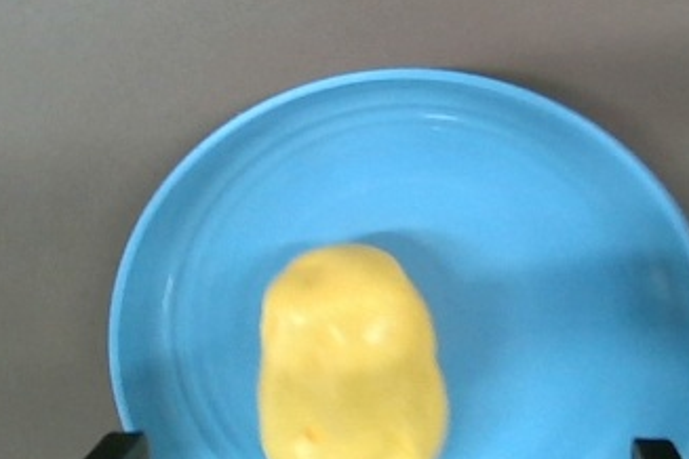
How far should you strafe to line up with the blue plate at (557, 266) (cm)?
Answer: right: 4.7 cm
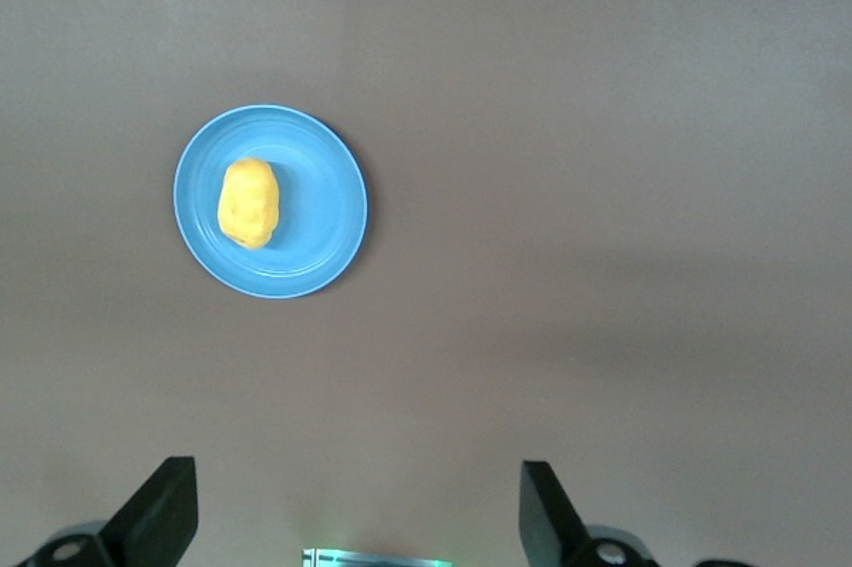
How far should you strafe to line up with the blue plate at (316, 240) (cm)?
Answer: left: 7.4 cm
